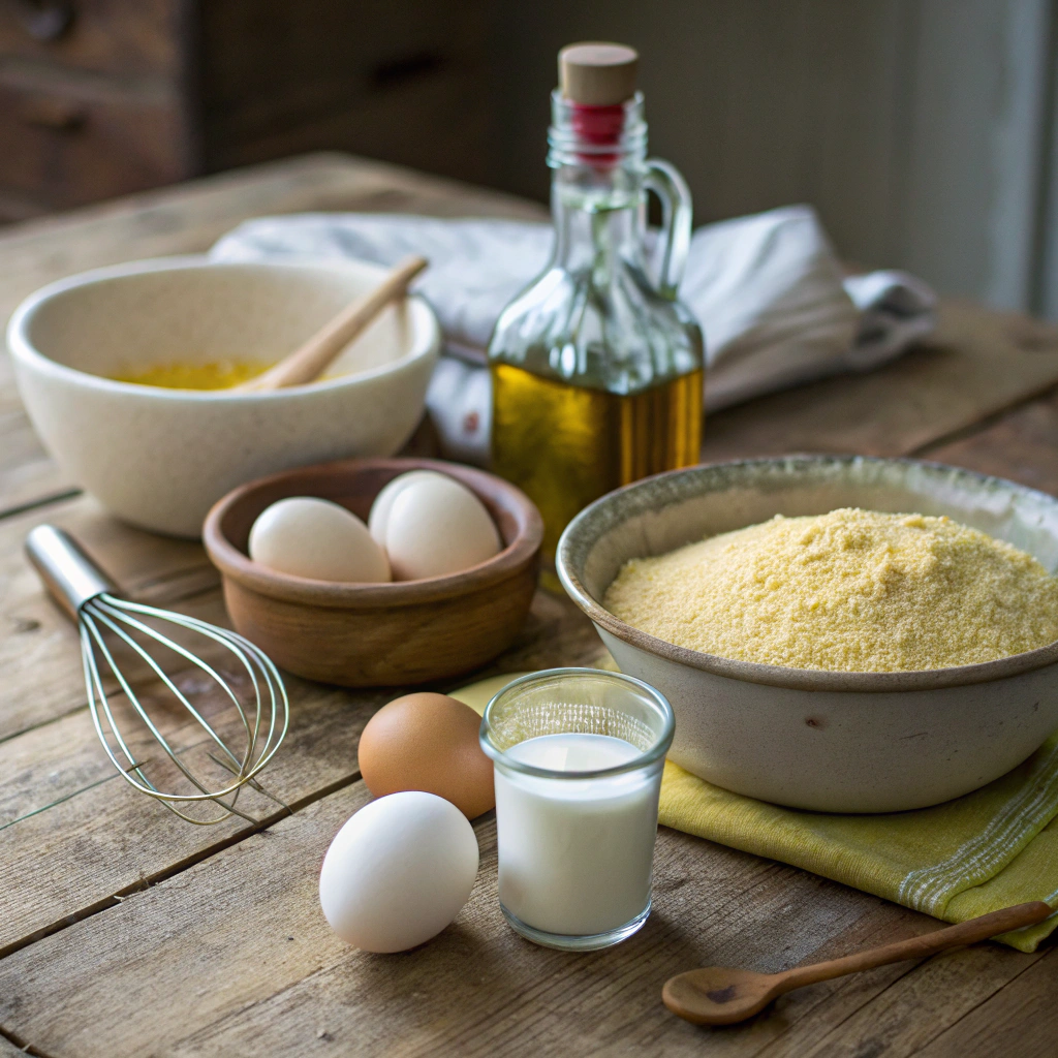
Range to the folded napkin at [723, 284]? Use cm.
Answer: Approximately 112.3 cm
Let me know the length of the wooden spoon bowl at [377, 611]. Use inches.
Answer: Approximately 5.0 in
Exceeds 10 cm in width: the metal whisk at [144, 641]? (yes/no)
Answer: No
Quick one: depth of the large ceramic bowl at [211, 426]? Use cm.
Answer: Approximately 88.4 cm
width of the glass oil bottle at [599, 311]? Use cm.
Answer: Approximately 8.4 cm
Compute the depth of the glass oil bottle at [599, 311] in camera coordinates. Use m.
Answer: Approximately 0.881 m
